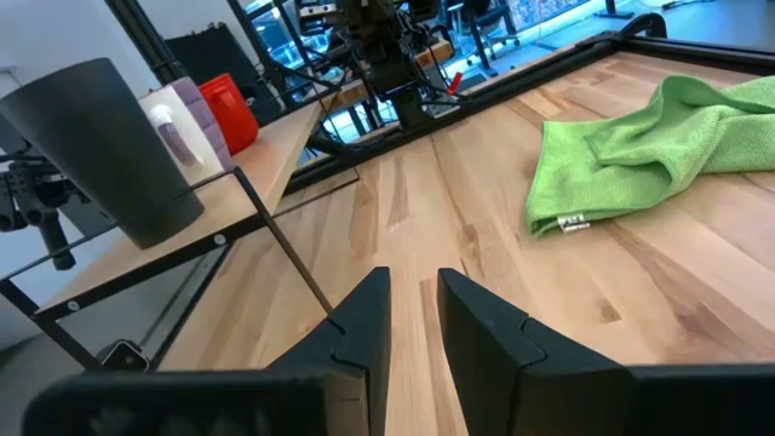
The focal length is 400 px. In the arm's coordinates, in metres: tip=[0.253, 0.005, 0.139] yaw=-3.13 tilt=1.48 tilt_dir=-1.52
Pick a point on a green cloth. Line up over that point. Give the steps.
Green cloth: at (620, 162)
Going straight down, the gripper lands: below the picture
Offset right in the picture ≈ 0.164 m
Offset up in the picture ≈ 0.249 m
Picture right, in the arm's axes = (cos(yaw), sin(yaw)) = (cos(-3.13), sin(-3.13)) = (-1.000, -0.012)
Picture up, in the arm's axes = (-sin(yaw), cos(yaw)) = (0.012, -1.000)
Move = offset right · picture right + offset up · picture up = 0.164 · (-1.000, -0.012) + 0.249 · (0.012, -1.000) = (-0.161, -0.251) m
Target = tip + move = (0.253, 0.005) + (-0.161, -0.251) = (0.092, -0.246) m
Length of the move = √((-0.161)² + (-0.251)²) = 0.298 m
Already lined up (within 0.02 m)? 0.298 ≥ 0.02, so no
